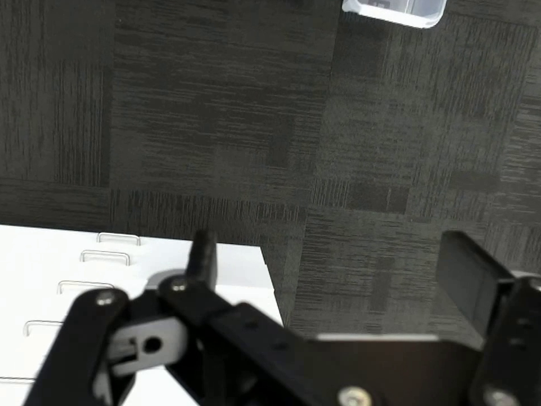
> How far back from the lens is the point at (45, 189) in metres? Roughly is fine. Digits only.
1.2
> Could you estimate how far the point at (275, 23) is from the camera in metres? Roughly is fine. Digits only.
1.2
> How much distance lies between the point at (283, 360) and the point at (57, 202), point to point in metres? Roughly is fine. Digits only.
1.3
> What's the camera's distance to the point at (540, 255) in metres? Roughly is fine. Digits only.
1.5
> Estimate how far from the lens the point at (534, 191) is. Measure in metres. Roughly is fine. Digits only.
1.4
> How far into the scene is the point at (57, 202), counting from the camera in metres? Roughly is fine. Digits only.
1.2
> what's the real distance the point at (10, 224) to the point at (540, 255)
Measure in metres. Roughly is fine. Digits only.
1.7
